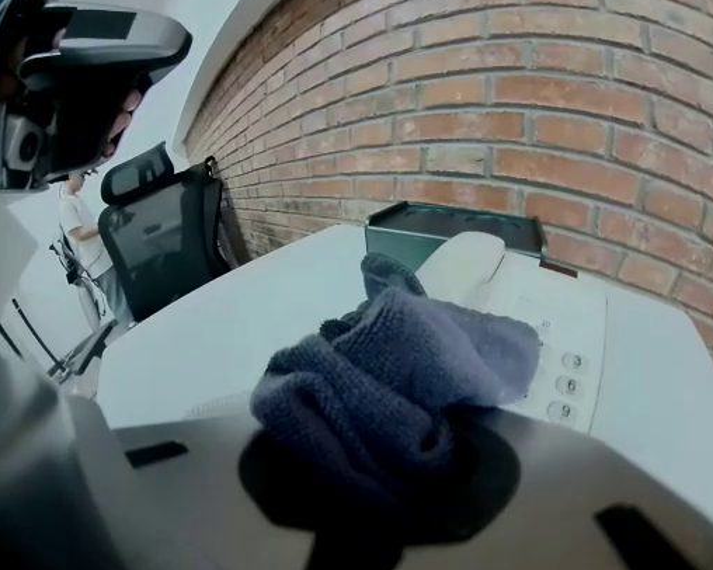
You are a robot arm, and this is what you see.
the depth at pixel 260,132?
Close to 67.6 cm.
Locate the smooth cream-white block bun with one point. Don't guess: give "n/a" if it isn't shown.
n/a
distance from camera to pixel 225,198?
I'd estimate 127.6 cm.
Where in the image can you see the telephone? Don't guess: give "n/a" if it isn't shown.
528,309
